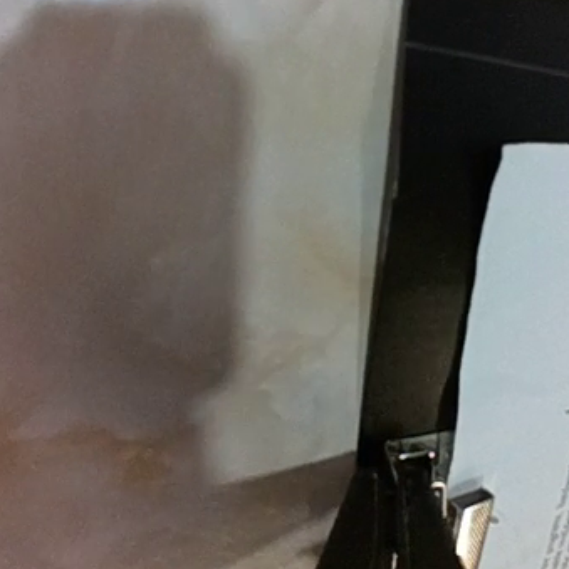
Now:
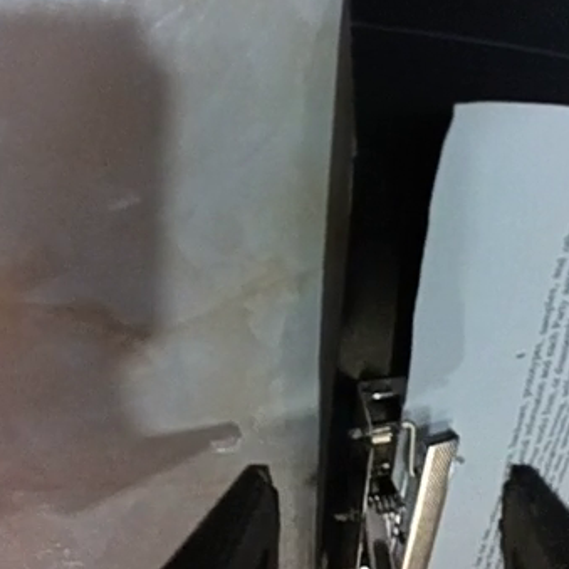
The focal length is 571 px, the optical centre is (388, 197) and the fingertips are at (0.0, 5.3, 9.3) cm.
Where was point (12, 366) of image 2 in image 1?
[23, 502]
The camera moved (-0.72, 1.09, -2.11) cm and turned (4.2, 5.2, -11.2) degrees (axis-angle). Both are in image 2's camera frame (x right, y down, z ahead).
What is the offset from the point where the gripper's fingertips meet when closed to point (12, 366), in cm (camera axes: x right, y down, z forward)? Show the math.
Match in image 1: (23, 502)
Lens distortion: too large to triangulate
Depth by eye ≈ 8.0 cm
Right of the camera ≈ -6.4 cm
Down from the camera ≈ 2.9 cm
Offset = (right, down, depth) - fingertips = (-6.4, 2.9, 8.0) - (0.0, 5.3, 9.3) = (-6.4, -2.4, -1.3) cm
Would closing now pinch that exact spot? no
